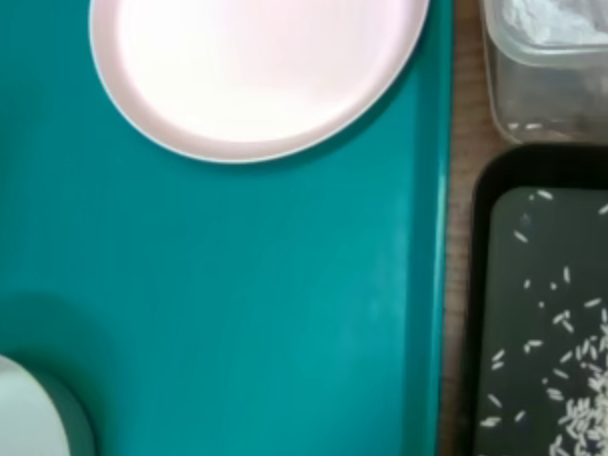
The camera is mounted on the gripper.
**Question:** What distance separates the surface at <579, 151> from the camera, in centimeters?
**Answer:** 29.8 centimeters

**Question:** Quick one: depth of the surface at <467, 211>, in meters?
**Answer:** 0.323 meters

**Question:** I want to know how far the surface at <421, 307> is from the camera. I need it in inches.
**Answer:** 12.5 inches

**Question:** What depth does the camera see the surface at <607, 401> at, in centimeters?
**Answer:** 29.9 centimeters

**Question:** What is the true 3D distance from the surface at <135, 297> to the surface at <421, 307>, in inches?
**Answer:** 6.0 inches

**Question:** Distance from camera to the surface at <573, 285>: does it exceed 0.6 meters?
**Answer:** No

